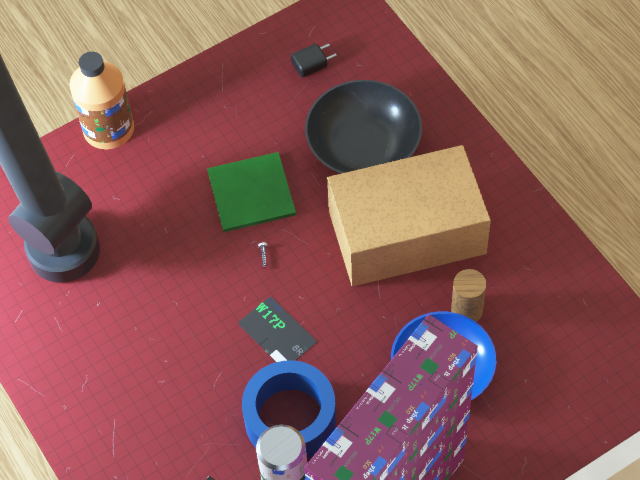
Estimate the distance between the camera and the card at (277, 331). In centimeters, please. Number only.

189

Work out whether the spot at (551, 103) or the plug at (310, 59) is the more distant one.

spot at (551, 103)

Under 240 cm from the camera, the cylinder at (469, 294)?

yep

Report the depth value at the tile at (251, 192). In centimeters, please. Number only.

198

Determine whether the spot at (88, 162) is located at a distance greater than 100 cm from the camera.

yep

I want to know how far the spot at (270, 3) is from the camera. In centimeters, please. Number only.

292

